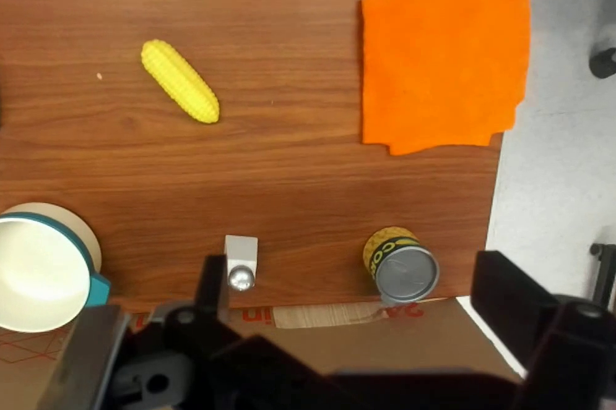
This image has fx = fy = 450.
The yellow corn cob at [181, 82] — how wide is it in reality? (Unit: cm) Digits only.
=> 3.4
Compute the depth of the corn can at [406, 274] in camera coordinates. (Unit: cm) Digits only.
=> 45.8
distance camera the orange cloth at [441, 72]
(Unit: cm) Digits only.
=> 43.7
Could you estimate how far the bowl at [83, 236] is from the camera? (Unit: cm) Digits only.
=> 45.1
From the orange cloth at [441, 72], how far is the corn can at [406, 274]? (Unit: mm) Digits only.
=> 200
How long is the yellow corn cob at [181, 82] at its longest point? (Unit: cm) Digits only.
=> 9.2
